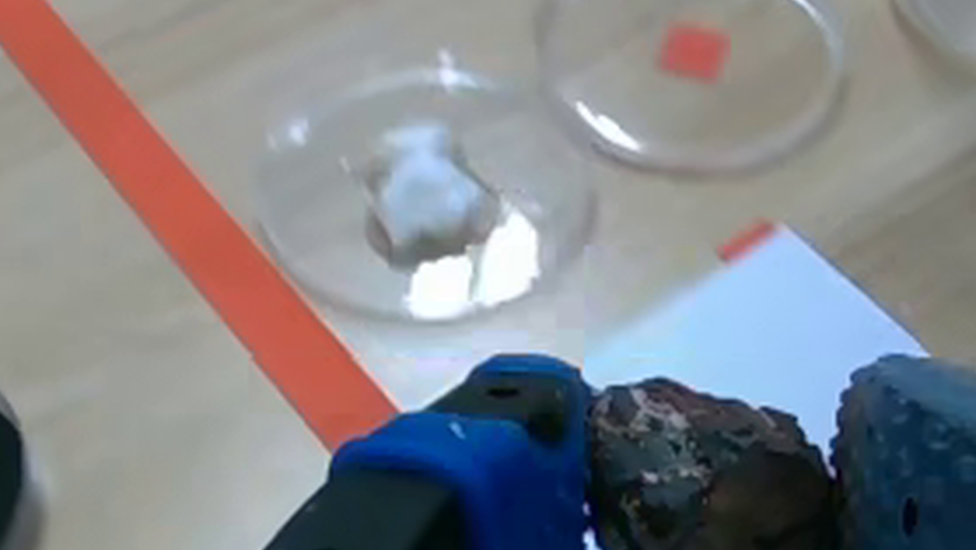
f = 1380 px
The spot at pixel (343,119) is 0.0cm above the work surface.
